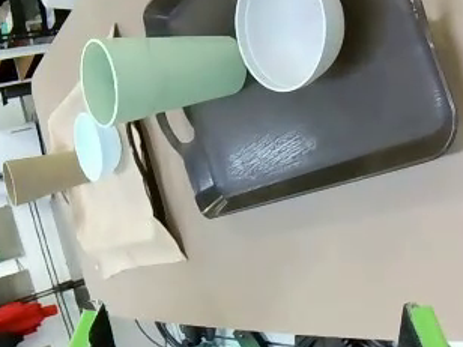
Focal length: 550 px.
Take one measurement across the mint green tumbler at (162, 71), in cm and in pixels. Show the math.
Physical size ≈ 7.0 cm
Edge pixels: (159, 38), (167, 109)
Size in pixels = √((167 - 159)² + (109 - 38)²) = 71 px
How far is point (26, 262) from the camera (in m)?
4.44
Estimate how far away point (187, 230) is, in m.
0.78
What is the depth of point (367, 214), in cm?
49.9
